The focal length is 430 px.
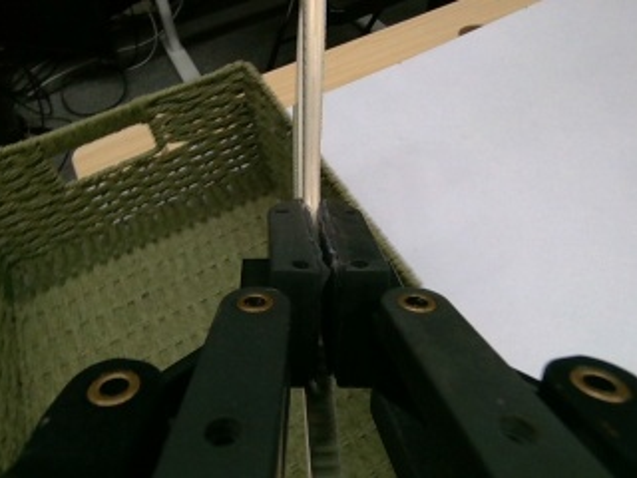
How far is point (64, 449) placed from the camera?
4.9cm

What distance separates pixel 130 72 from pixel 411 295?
1778mm

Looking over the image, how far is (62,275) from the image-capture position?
364mm

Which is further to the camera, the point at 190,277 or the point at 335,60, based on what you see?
the point at 335,60

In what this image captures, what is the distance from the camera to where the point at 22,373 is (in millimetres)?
314

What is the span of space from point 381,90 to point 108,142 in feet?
1.03

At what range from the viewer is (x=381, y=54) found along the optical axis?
22.43 inches

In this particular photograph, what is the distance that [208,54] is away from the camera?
1.61 m

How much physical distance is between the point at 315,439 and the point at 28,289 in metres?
0.37

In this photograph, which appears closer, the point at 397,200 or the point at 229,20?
the point at 397,200

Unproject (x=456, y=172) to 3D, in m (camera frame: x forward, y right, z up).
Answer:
(0.429, 0.133, 0.064)

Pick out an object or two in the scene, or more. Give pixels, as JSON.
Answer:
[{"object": "hanger", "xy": [311, 98]}]

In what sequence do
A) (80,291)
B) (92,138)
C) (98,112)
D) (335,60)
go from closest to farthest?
(92,138) < (80,291) < (335,60) < (98,112)

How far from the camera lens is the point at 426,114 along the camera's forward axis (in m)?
0.48

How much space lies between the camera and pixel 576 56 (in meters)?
0.53

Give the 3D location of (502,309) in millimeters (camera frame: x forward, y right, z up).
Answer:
(346, 142, -55)

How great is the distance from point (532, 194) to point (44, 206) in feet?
1.41

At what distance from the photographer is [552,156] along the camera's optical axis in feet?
1.44
